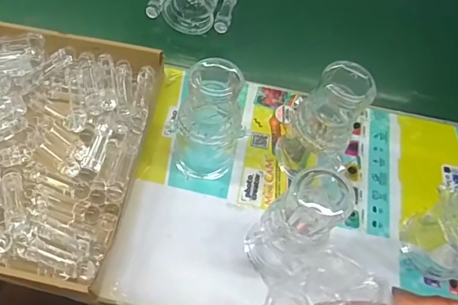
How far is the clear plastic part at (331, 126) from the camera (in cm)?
49.4
